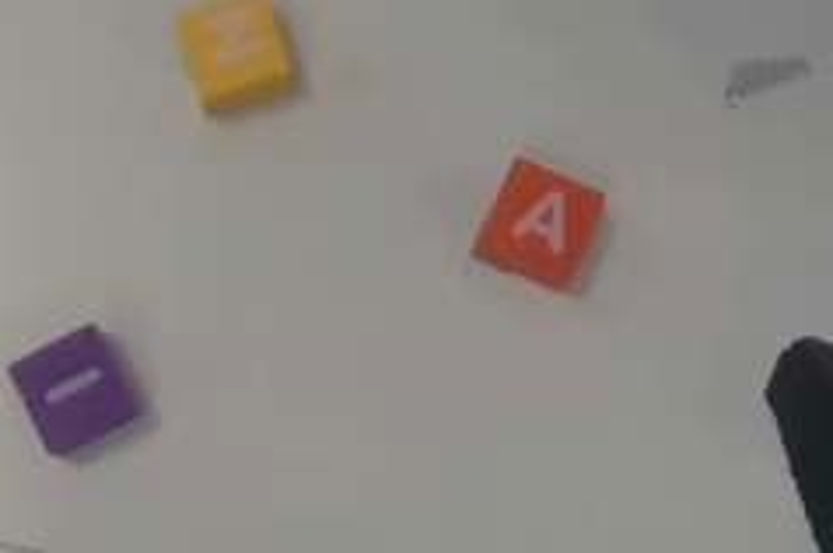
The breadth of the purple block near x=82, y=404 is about 2.8cm.
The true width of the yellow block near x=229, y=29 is 2.9cm.
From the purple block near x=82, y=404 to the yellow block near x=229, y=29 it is 12.4cm.
